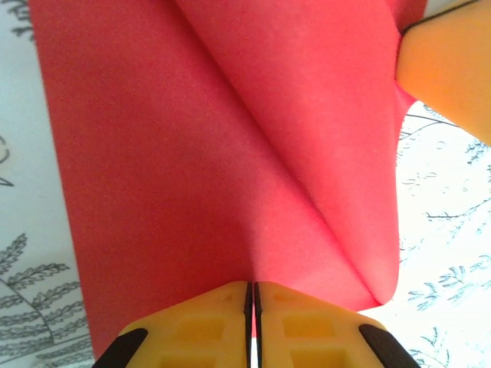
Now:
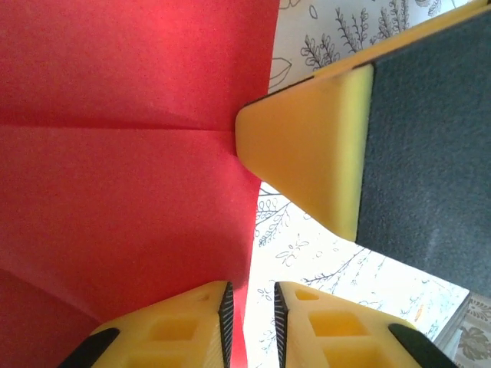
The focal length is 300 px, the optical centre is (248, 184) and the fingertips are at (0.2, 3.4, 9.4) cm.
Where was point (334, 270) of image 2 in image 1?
[460, 212]
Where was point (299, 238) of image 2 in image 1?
[428, 168]
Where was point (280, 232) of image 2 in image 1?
[409, 157]
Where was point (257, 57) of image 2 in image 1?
out of view
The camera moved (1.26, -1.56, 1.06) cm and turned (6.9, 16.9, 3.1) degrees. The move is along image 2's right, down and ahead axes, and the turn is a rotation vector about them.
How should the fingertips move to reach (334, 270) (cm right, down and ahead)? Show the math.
In image 1: (460, 212)
Lens distortion: small
Corrected for the turn = (460, 212) rotated by (-6.9, -16.9, -3.1) degrees = (351, 235)
Disparity in y = 235 - 270 = -35 px
Pixels from centre = 235 - 184 = 51 px
Depth = (focal length × move down - pixels from centre × move ahead) / disparity = (300 × (-1.56) - 51 × 1.06) / (-35) = (-468 - 54.06) / (-35) = -522.06 / (-35) = 14.9 cm
Right of the camera = (x - centre x) × depth / focal length = (334 - 248) × 14.9 / 300 = 4.3 cm
Down from the camera = (y - centre y) × depth / focal length = (270 - 184) × 14.9 / 300 = 4.3 cm
Offset = (right, down, depth) - fingertips = (4.3, 4.3, 14.9) - (0.2, 3.4, 9.4) = (4.1, 0.9, 5.5) cm
If I closed now, would that point be between the fingertips? no
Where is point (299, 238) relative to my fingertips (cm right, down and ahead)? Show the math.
In image 1: (428, 168)
Lens distortion: small
Corrected for the turn = (428, 168) rotated by (-6.9, -16.9, -3.1) degrees = (323, 198)
Disparity in y = 198 - 238 = -40 px
Pixels from centre = 198 - 184 = 14 px
Depth = (focal length × move down - pixels from centre × move ahead) / disparity = (300 × (-1.56) - 14 × 1.06) / (-40) = (-468 - 14.84) / (-40) = -482.84 / (-40) = 12.1 cm
Right of the camera = (x - centre x) × depth / focal length = (299 - 248) × 12.1 / 300 = 2.1 cm
Down from the camera = (y - centre y) × depth / focal length = (238 - 184) × 12.1 / 300 = 2.2 cm
Offset = (right, down, depth) - fingertips = (2.1, 2.2, 12.1) - (0.2, 3.4, 9.4) = (1.9, -1.2, 2.7) cm
If I closed now, would that point be between the fingertips? no
